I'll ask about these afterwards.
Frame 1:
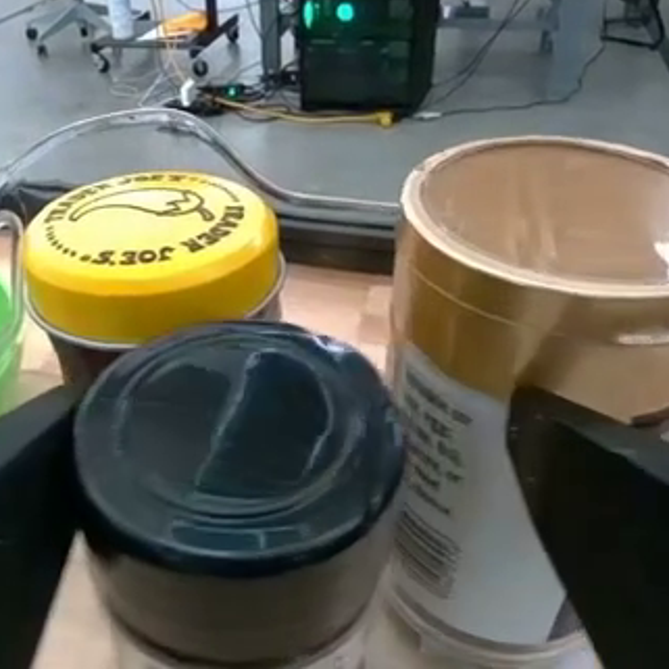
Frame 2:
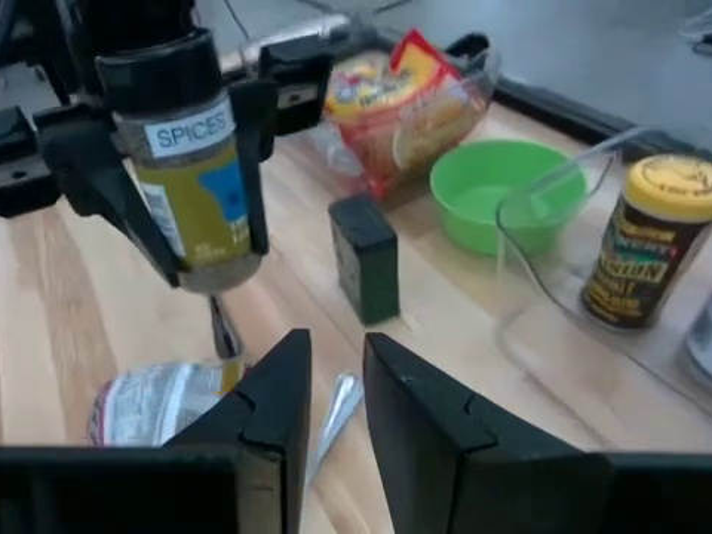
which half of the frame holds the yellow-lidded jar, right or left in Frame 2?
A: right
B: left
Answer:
A
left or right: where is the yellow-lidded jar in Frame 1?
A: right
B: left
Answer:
B
